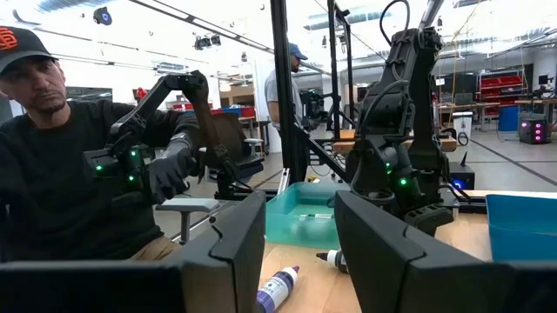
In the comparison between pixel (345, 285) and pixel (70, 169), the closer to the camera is pixel (345, 285).
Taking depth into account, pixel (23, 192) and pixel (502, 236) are 950 millimetres apart.
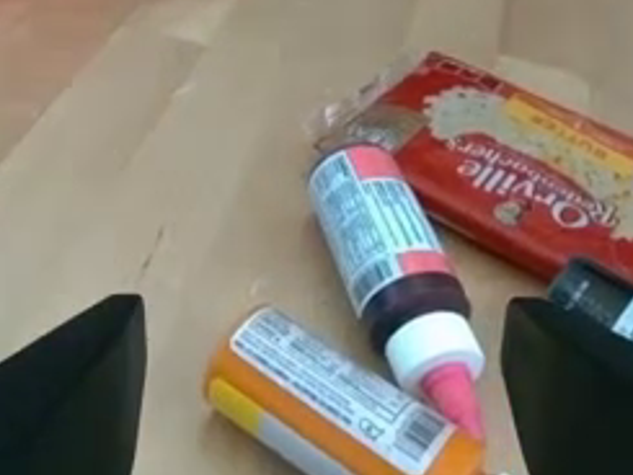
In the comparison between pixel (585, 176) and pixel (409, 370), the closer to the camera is pixel (409, 370).
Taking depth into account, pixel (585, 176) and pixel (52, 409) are 312 millimetres apart.
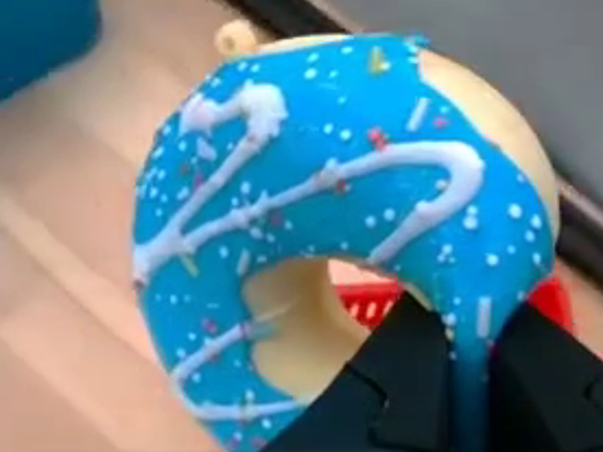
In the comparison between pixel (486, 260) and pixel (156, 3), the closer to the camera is pixel (486, 260).
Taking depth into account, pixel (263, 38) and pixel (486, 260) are 307 millimetres apart.
